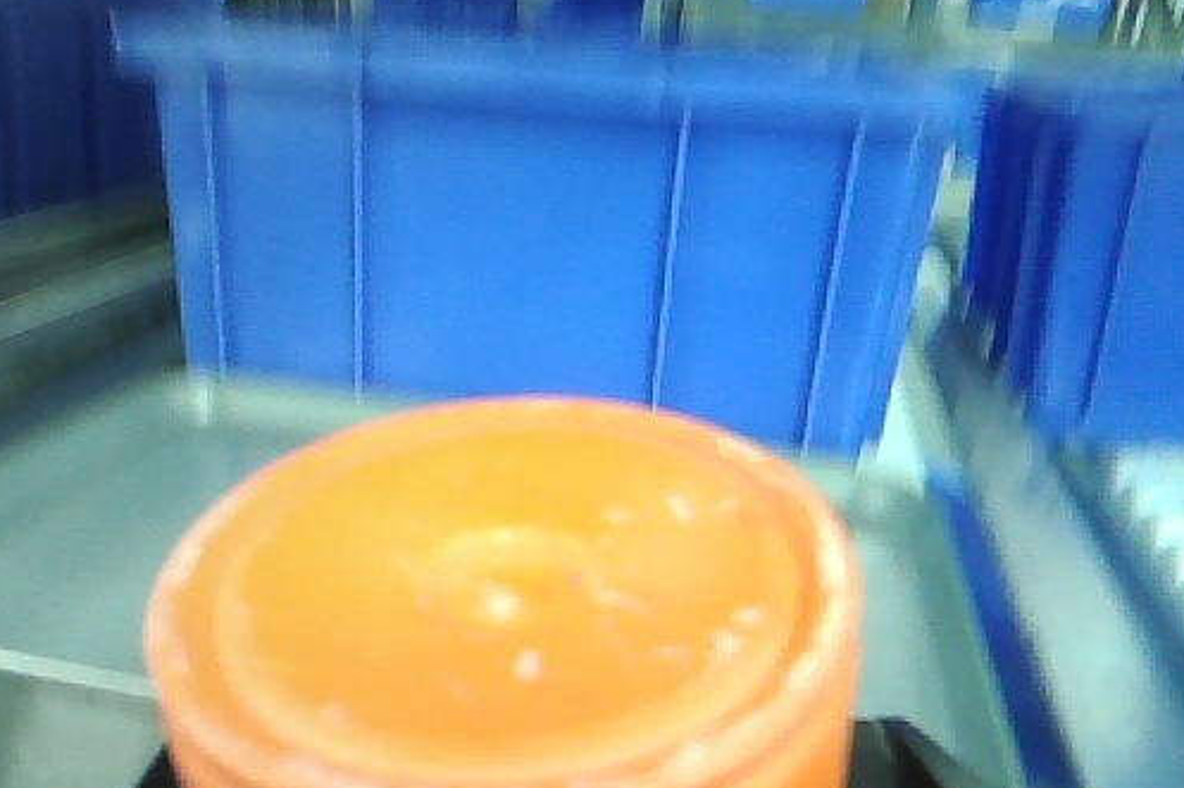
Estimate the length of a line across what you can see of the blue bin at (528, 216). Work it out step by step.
True span ≈ 31.8 cm
Edges: (167, 169), (916, 268)
Apparent span = √((916 − 167)² + (268 − 169)²) = 756 px
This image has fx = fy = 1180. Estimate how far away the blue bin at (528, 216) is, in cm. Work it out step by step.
Depth = focal length × true span ÷ apparent span = 1180 × 31.8 ÷ 756 = 49.6 cm
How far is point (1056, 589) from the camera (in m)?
0.423
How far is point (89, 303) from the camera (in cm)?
63.4
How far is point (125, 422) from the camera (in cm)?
51.5
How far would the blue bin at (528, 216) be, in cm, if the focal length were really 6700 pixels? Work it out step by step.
Depth = focal length × true span ÷ apparent span = 6700 × 31.8 ÷ 756 = 281.8 cm
